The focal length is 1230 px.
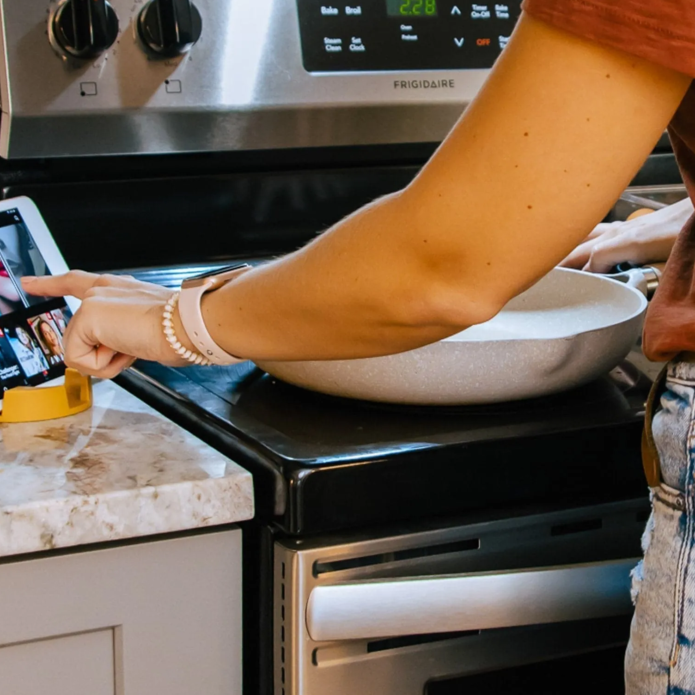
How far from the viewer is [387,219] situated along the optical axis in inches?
25.9

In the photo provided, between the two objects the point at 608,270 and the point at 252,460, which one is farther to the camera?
the point at 608,270

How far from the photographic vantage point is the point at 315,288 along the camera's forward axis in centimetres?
71

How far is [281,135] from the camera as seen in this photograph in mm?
1369

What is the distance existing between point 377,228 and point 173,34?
68 cm

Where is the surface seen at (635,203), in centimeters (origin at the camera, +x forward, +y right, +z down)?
(147, 34, -17)

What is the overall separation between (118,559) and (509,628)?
306 millimetres

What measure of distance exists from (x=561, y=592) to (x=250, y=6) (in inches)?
29.5

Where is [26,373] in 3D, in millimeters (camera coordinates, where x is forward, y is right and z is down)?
(983, -258, 21)

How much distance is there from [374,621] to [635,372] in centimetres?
36

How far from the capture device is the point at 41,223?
1.07 meters

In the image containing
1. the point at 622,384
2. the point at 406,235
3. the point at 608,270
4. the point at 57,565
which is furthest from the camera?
the point at 608,270

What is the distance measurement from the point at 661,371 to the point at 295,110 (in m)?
0.70

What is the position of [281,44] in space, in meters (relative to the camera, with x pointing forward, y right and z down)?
(1.35, -0.07, -0.33)

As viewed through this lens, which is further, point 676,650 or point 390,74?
point 390,74

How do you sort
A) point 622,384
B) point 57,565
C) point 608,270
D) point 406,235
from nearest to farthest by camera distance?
1. point 406,235
2. point 57,565
3. point 622,384
4. point 608,270

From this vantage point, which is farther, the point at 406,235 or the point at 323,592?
the point at 323,592

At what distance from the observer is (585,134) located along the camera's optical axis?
0.59 metres

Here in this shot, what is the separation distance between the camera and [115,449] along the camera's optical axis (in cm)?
87

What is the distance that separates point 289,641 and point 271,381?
0.24m

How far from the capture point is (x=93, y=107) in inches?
50.2

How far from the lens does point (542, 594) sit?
0.89 metres

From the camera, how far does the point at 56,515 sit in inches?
30.3
